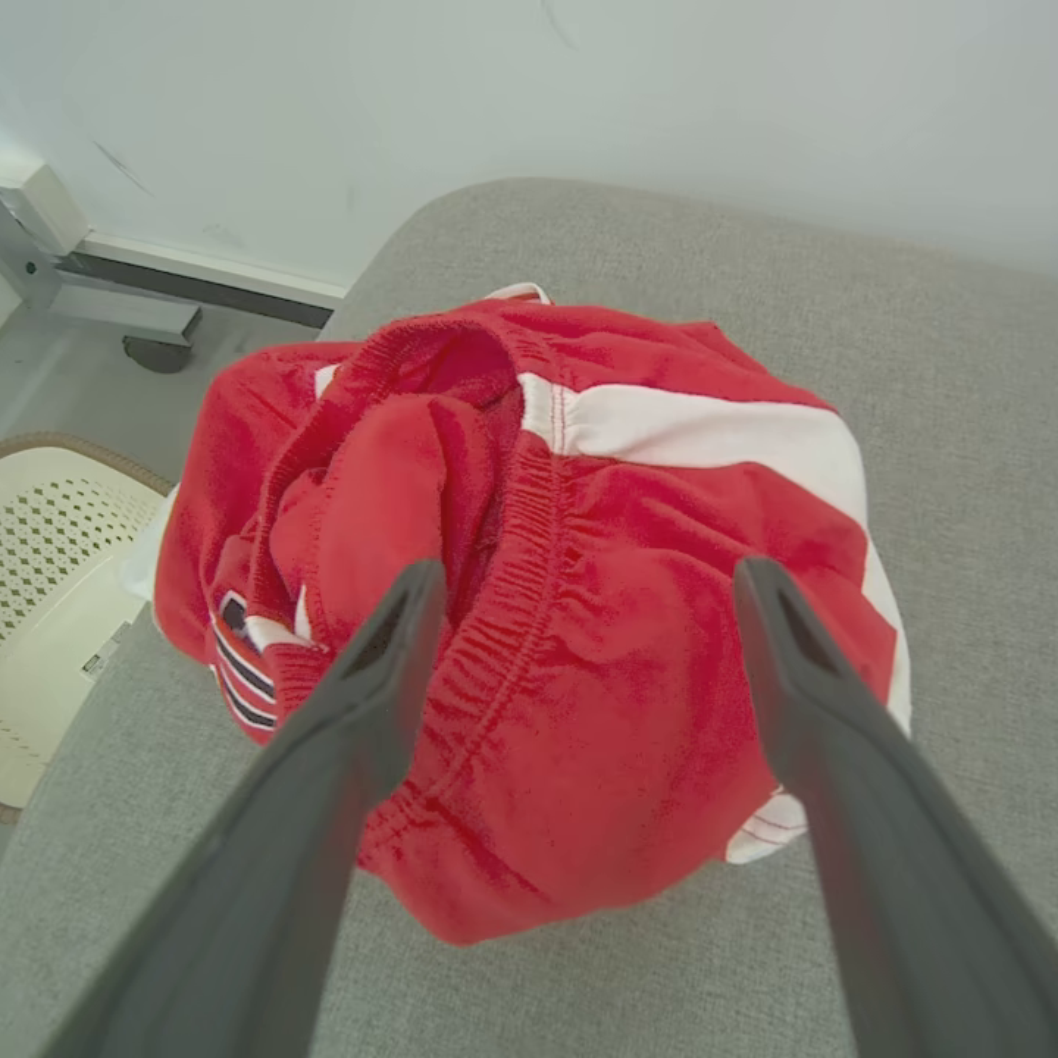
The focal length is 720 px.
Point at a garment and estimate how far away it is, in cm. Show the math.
Position in the image: (556, 445)
Opposite edges: (450, 312), (602, 907)
Span in the image = sqrt((602 - 450)^2 + (907 - 312)^2) = 614 px
Physical span: about 17.9 cm
Depth = focal length * physical span / span in the image = 720 * 17.9 / 614 = 21.0 cm
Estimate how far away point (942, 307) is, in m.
0.358
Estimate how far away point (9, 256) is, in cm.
73.6
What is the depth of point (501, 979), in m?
0.224
